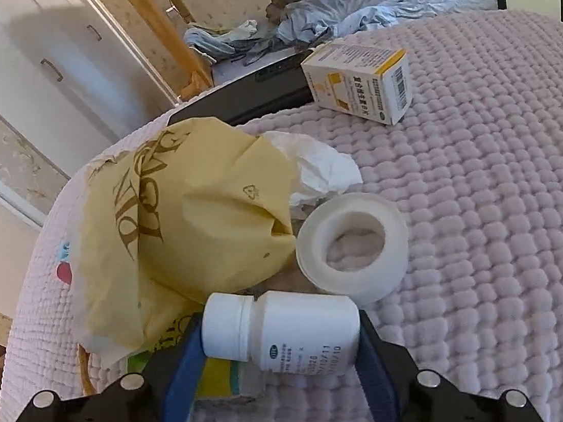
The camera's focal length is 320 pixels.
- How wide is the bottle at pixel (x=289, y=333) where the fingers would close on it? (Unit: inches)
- 1.0 in
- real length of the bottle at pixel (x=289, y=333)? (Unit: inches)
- 2.0 in
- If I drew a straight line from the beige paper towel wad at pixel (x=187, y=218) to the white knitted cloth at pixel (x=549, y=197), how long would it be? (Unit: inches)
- 6.0 in
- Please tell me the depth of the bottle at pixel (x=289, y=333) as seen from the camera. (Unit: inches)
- 3.7 in
